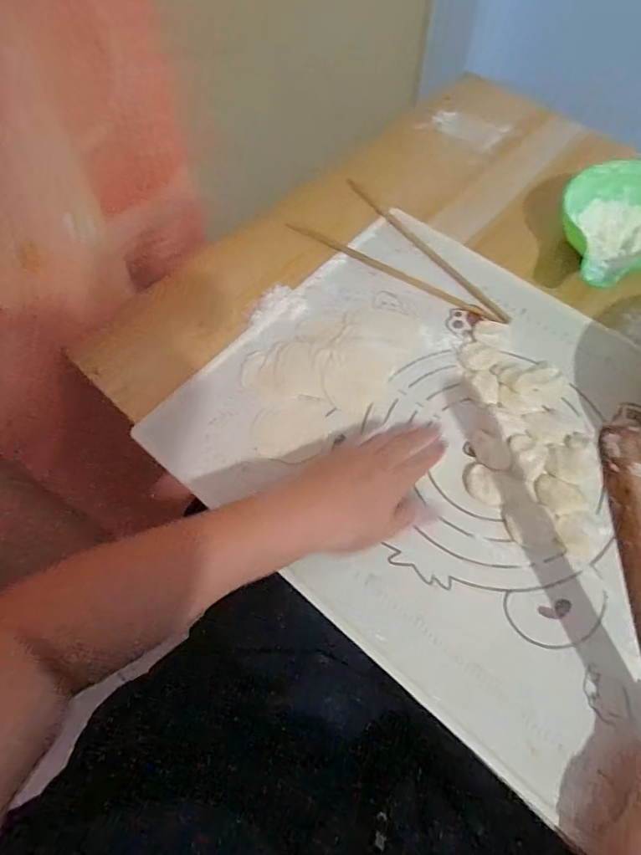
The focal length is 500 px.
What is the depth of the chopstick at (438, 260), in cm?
55.9
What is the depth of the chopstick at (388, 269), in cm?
54.7
